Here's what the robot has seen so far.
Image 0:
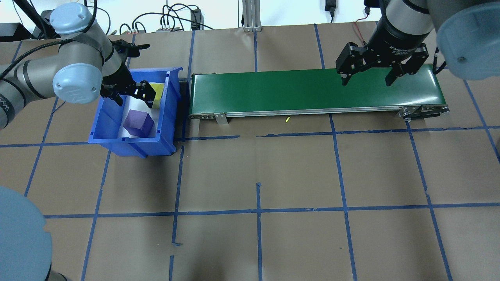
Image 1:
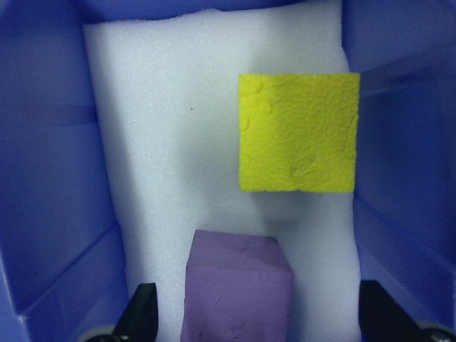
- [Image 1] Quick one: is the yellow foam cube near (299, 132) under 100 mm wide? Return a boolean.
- true
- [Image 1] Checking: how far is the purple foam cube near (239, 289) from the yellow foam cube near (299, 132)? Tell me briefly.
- Somewhere around 93 mm.
